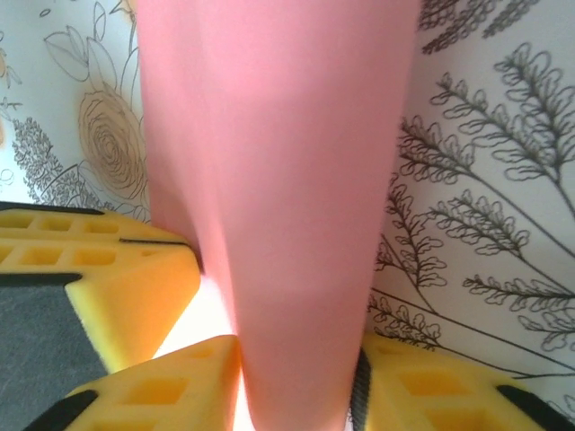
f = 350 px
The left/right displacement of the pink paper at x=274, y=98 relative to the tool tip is 0.4 centimeters left.
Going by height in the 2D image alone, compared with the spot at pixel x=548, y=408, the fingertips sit higher.
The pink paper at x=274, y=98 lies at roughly 6.0 centimeters from the camera.
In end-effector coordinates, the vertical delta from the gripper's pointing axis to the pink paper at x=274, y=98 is 6.4 centimeters up.
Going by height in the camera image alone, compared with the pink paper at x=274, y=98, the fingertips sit lower.
